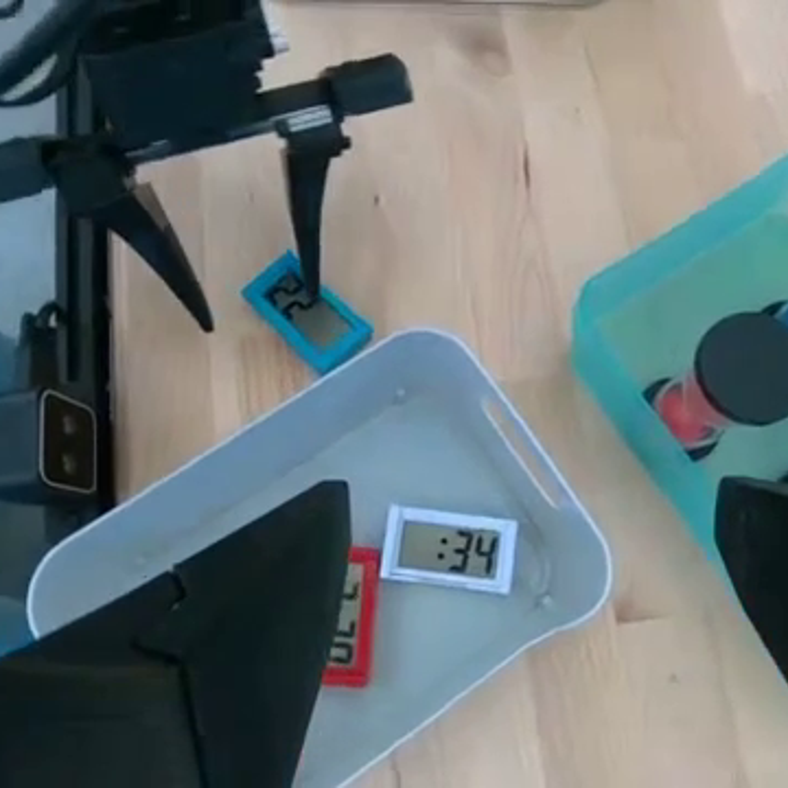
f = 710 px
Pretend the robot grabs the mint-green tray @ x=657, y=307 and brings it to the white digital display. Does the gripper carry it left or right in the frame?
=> left
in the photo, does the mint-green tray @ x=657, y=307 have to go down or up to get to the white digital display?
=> down
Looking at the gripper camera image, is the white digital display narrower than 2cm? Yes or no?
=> no
